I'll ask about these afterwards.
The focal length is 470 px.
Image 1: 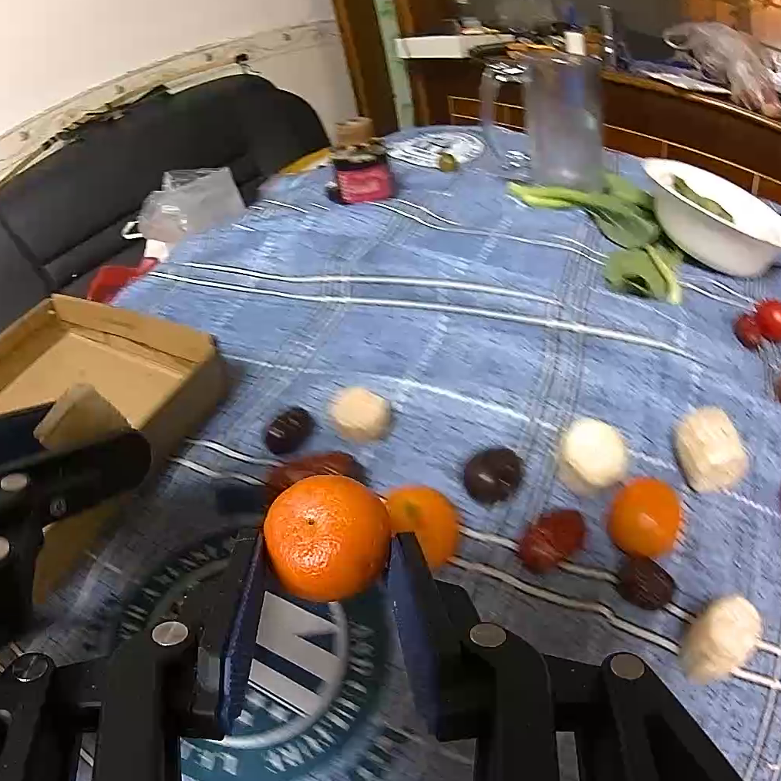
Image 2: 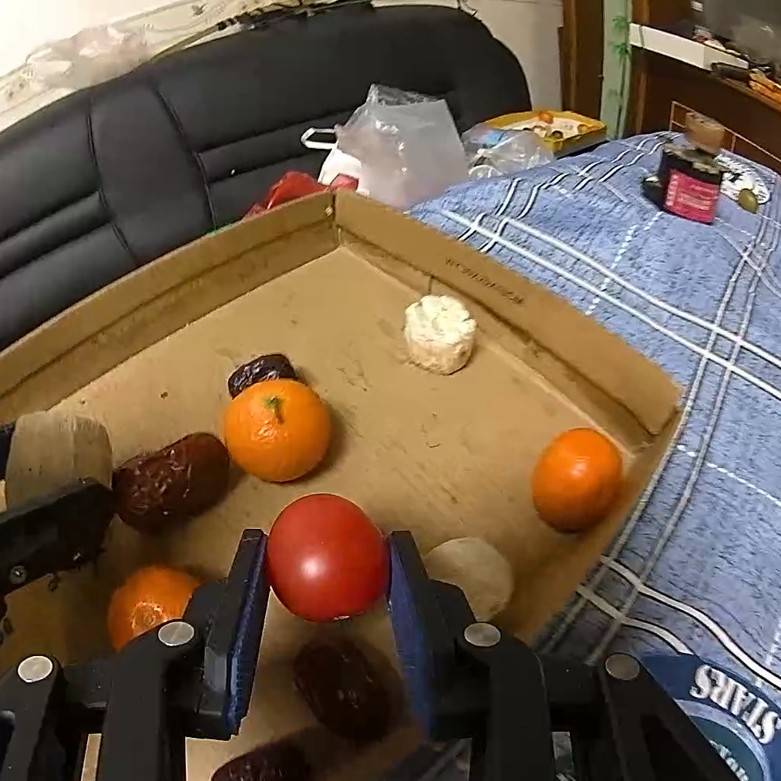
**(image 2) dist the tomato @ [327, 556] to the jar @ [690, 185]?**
Just about 37.8 cm.

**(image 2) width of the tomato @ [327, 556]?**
I'd estimate 2.9 cm.

